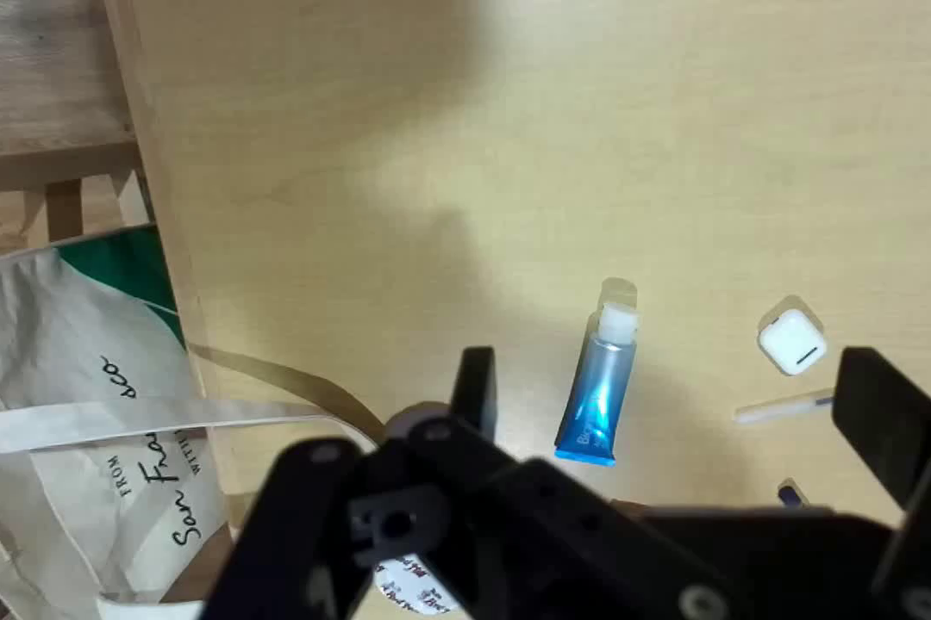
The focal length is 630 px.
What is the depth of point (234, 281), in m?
0.505
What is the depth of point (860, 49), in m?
0.476
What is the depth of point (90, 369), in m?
0.553
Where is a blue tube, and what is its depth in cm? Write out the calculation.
Location: (599, 388)
Opposite edges: (576, 379), (625, 388)
Apparent size = √((625 − 576)² + (388 − 379)²) = 50 px
Physical size ≈ 4.2 cm
Distance from the camera = focal length × physical size / apparent size = 630 × 4.2 / 50 = 52.9 cm
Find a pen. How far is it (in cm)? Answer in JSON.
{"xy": [776, 410], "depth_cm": 57.1}
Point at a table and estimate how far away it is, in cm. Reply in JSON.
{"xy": [728, 172], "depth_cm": 50.1}
